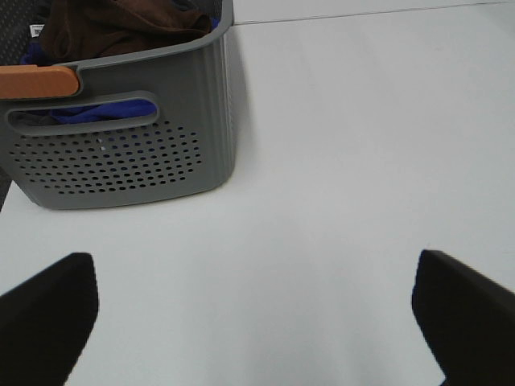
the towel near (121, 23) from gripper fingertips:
437 mm
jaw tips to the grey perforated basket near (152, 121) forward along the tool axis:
242 mm
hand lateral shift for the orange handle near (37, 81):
Left 159 mm
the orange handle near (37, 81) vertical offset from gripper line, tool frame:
Up 32 mm
